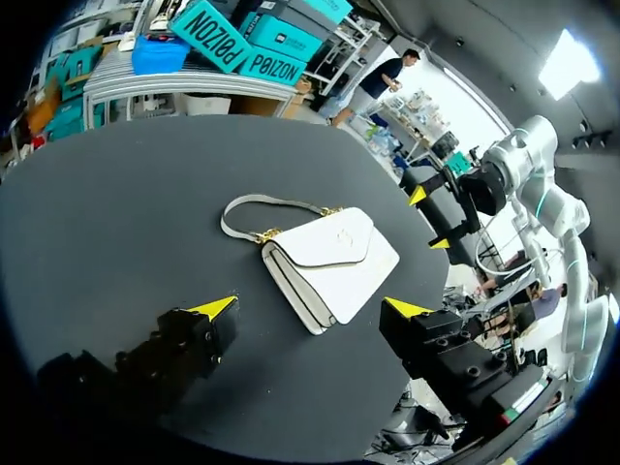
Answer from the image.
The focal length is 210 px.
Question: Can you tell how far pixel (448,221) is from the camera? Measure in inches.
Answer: 37.4 inches

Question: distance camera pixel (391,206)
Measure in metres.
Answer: 0.603 metres

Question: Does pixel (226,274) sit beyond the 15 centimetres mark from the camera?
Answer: yes

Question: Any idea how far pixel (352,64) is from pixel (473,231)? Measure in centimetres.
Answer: 411.7 centimetres

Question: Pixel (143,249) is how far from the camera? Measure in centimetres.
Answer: 19.0 centimetres

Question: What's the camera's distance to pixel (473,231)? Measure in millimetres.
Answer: 292 millimetres

